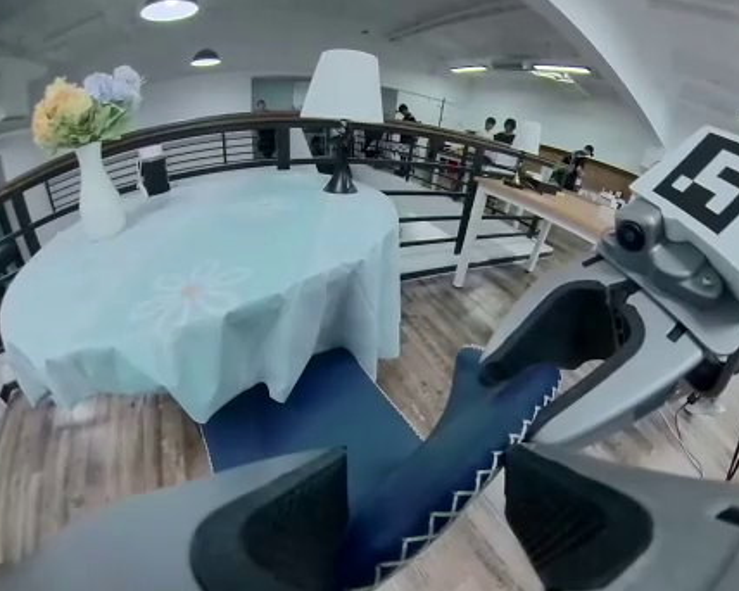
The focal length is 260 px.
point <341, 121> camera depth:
651mm
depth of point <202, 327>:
274mm
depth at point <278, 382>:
392mm
